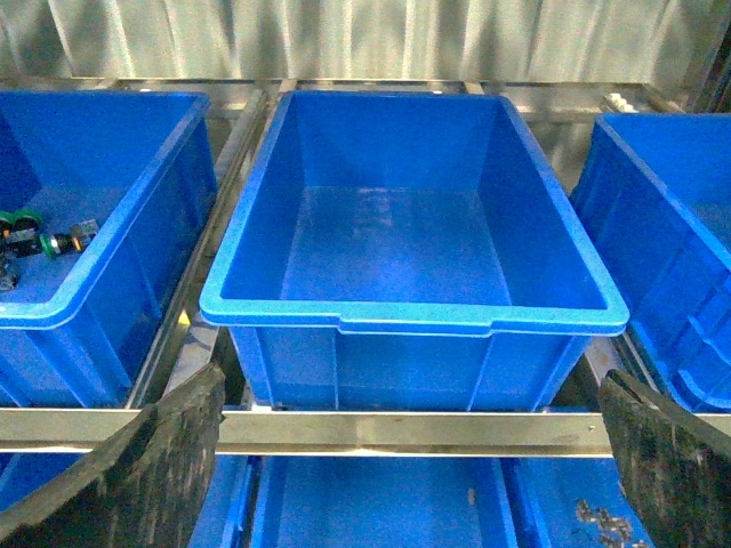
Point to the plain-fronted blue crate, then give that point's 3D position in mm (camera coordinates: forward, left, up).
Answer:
[411,365], at (431, -44, -81)

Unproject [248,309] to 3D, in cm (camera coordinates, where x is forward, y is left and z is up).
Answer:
(37.4, 9.6, -2.4)

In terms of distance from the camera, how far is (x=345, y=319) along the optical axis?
1.193 ft

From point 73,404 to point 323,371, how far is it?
264 millimetres

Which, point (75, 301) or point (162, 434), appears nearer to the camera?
point (162, 434)

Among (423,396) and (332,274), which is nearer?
(423,396)

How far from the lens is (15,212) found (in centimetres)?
69.3

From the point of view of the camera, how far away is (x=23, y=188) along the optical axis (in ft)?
2.505

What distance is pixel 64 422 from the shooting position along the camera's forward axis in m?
0.438

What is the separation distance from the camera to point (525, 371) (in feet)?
1.424

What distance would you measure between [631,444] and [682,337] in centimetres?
48.6

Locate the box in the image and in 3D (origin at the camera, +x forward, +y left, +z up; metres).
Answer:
(668, 285), at (0.507, -0.341, -0.006)

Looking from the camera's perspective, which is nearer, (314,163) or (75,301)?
(75,301)

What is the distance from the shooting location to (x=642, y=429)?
86 millimetres

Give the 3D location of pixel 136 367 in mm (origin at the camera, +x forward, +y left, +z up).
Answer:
(496, 250, -95)

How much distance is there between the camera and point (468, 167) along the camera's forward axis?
0.813m

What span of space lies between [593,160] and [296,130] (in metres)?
0.472

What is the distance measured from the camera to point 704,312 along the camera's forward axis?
454 millimetres

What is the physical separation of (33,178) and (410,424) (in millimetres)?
782
